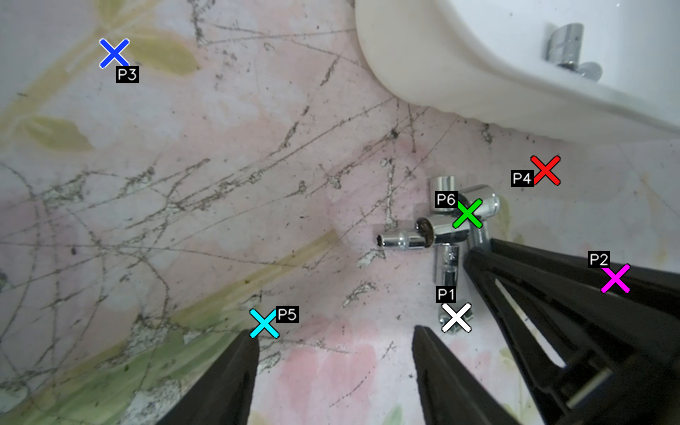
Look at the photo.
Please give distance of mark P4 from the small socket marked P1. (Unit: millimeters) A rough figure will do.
124
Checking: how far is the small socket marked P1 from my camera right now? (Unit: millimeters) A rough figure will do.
143
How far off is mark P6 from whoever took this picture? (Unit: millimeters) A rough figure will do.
135
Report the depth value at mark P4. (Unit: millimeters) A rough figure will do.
175
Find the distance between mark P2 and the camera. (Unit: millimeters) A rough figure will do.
106
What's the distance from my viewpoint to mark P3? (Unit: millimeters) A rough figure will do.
96
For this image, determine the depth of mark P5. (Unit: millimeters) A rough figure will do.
116
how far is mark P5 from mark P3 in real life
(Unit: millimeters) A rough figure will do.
126
